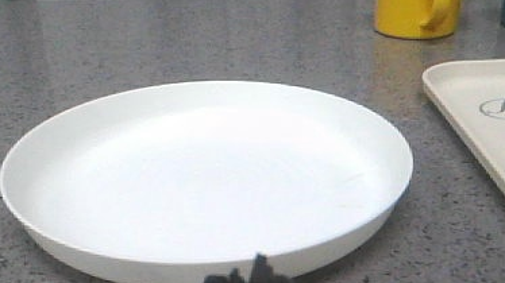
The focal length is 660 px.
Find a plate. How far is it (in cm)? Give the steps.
Location: (157, 187)
Endpoints: (10, 209), (410, 156)
Apparent size = sqrt((410 - 10)**2 + (209 - 156)**2) = 403 px
Physical size ~ 17.6 cm
Depth = focal length * physical size / apparent size = 660 * 17.6 / 403 = 28.8 cm
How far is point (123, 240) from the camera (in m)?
0.277
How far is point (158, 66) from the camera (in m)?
0.505
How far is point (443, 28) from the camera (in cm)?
54.6
